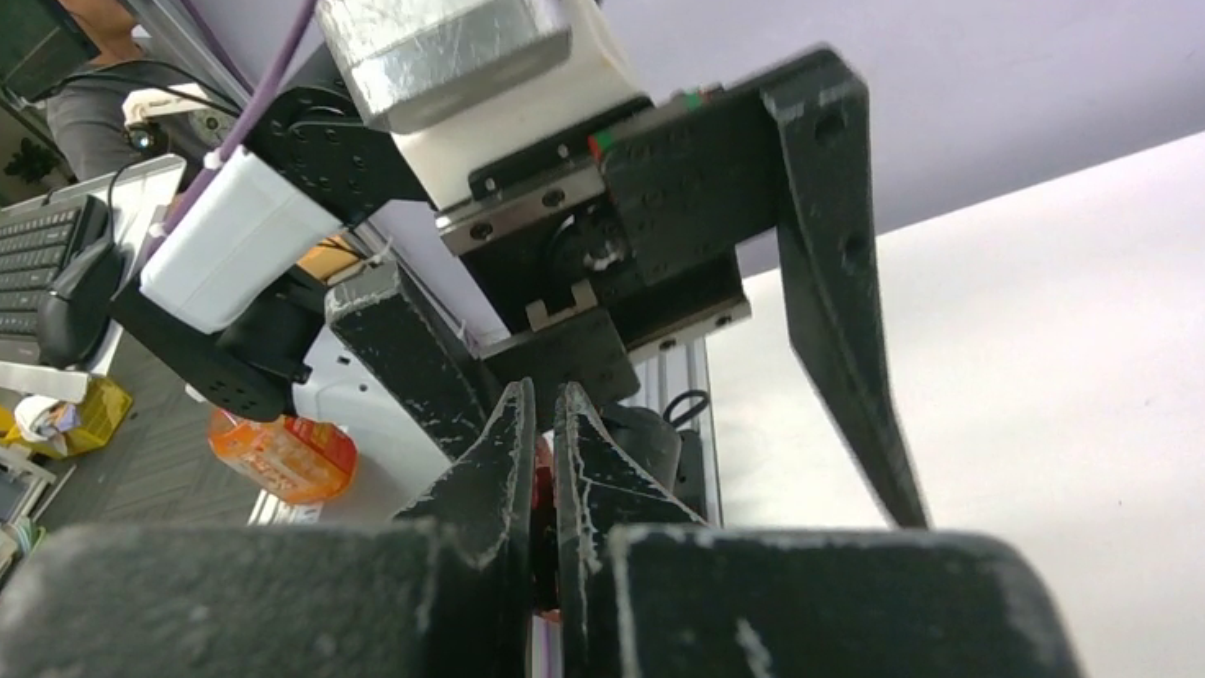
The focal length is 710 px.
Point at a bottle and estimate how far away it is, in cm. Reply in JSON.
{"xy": [295, 452], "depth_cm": 74.9}
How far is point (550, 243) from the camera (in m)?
0.196
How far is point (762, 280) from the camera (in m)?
0.700
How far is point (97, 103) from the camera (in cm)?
123.8
